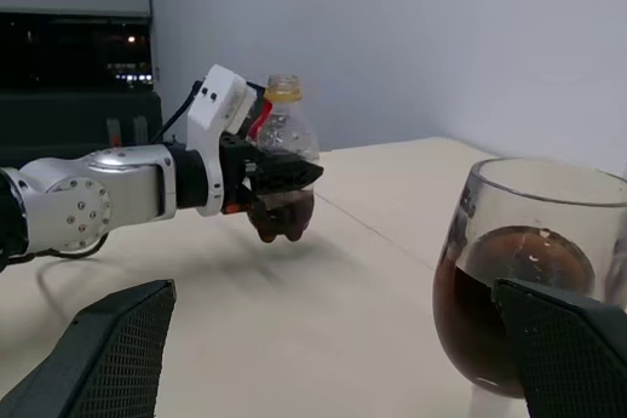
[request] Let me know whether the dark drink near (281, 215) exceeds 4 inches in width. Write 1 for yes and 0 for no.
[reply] 0
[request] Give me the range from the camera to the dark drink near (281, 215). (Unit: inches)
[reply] 17.6
